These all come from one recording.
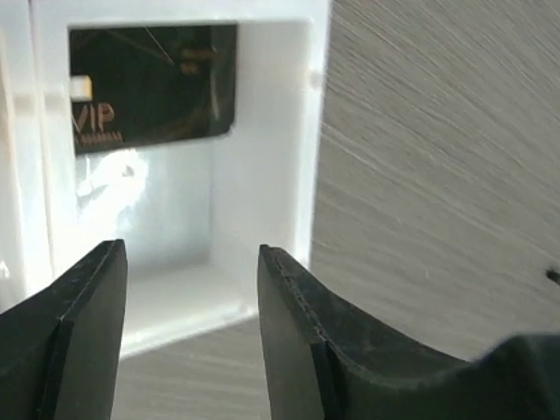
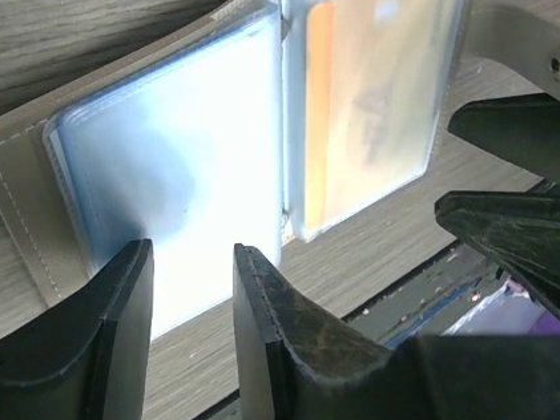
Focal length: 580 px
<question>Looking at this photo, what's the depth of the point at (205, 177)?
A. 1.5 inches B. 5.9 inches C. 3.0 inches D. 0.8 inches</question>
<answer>B.</answer>
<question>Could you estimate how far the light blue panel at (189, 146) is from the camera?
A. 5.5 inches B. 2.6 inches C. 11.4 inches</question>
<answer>A.</answer>
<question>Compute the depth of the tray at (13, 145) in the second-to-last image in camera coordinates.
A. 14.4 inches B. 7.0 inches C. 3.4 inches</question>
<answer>B.</answer>
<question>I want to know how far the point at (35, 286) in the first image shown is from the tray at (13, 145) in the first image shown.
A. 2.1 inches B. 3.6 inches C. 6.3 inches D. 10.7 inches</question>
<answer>A.</answer>
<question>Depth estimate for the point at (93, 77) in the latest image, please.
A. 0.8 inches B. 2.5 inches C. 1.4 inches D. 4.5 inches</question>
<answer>D.</answer>
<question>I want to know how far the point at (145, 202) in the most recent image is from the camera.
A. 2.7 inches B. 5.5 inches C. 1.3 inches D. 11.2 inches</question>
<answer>B.</answer>
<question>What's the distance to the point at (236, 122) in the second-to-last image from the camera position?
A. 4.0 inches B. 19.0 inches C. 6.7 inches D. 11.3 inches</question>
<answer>D.</answer>
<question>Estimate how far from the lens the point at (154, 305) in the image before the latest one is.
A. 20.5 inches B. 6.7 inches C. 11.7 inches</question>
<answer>C.</answer>
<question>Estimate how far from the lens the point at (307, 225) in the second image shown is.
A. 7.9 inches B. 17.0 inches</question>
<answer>A.</answer>
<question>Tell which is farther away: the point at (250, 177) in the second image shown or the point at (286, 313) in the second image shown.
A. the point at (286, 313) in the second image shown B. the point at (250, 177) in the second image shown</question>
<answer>B.</answer>
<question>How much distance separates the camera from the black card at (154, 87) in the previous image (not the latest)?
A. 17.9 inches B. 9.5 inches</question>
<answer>B.</answer>
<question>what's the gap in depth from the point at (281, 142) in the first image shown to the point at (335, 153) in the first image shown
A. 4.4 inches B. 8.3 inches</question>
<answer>A.</answer>
